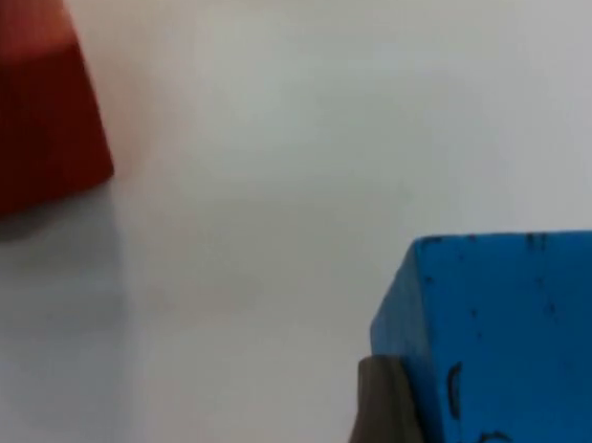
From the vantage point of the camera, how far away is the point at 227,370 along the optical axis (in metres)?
0.17

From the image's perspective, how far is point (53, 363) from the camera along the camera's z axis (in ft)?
0.55

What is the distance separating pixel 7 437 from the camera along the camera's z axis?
0.16m

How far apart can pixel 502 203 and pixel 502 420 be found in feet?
0.41

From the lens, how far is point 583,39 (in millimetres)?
229

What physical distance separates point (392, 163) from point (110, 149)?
3.40 inches

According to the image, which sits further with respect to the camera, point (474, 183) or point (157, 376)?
point (474, 183)

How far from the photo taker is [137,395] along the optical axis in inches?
6.55

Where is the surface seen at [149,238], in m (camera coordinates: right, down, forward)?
(-0.042, 0.005, 0.183)

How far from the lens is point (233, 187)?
0.630 feet

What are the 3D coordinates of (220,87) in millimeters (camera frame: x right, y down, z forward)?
(-24, -43, 205)

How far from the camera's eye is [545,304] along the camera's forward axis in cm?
9.3

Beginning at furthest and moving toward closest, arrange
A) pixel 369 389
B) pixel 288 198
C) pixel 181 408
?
pixel 288 198 → pixel 181 408 → pixel 369 389

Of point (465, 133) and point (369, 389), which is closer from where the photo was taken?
point (369, 389)

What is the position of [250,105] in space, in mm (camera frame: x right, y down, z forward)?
(-14, -37, 204)

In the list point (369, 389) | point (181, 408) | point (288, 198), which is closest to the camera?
point (369, 389)

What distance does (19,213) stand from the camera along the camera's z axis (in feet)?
0.60

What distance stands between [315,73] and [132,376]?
4.37 inches

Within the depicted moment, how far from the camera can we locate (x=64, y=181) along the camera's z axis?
169 millimetres

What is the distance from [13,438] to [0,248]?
0.167 ft

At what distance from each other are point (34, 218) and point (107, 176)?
2.5 cm

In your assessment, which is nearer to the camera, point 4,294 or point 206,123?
point 4,294
